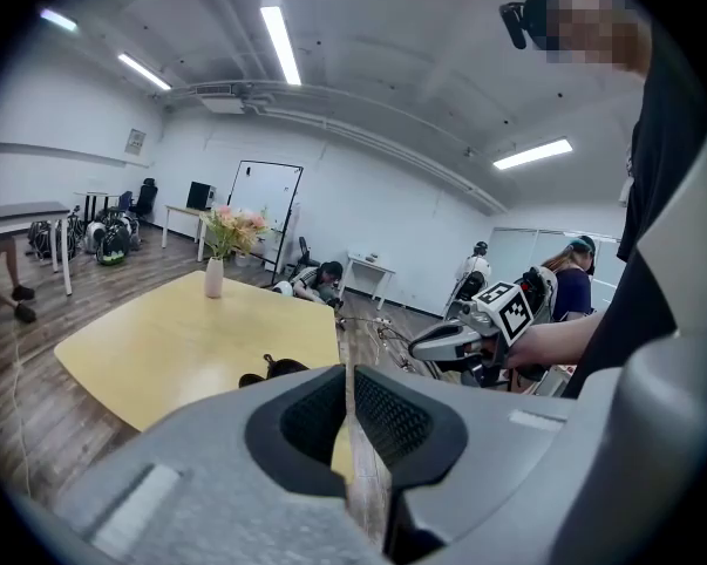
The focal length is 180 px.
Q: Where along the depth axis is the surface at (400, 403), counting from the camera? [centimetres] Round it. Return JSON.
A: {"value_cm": 7}
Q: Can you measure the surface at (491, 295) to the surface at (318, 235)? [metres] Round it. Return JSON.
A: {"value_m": 3.33}
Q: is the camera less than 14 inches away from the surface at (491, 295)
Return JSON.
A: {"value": true}
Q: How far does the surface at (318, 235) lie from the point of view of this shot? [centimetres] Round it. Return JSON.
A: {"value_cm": 331}
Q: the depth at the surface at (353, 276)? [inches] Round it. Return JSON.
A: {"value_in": 142}
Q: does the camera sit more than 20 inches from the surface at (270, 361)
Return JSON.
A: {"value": false}
